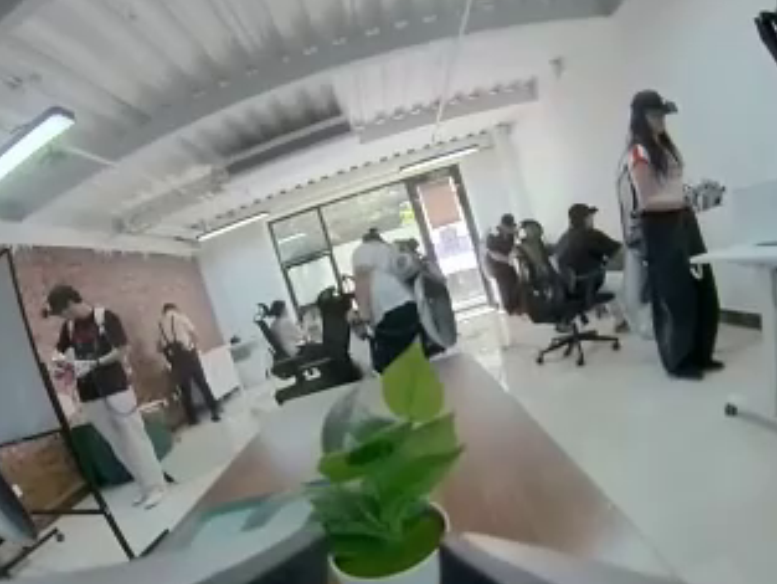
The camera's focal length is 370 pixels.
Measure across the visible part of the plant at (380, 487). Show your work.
Physical span ≈ 17.7 cm
Edges: (359, 574), (415, 345)
Apparent span = sqrt((415 - 359)^2 + (574 - 345)^2) = 236 px
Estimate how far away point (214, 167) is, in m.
4.007
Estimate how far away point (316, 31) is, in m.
2.358
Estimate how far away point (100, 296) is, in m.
3.694
